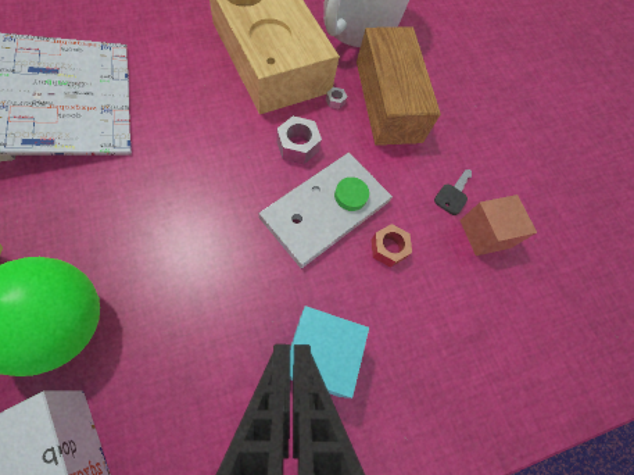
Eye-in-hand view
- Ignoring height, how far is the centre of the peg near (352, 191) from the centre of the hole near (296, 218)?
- 5 centimetres
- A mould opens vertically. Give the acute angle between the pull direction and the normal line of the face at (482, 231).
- 90°
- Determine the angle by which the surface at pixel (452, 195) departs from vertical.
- 90°
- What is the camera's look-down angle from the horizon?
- 67°
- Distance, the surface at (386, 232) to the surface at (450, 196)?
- 7 centimetres
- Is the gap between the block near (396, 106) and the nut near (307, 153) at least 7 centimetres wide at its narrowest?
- no
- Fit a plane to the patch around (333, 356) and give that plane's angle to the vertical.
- 90°
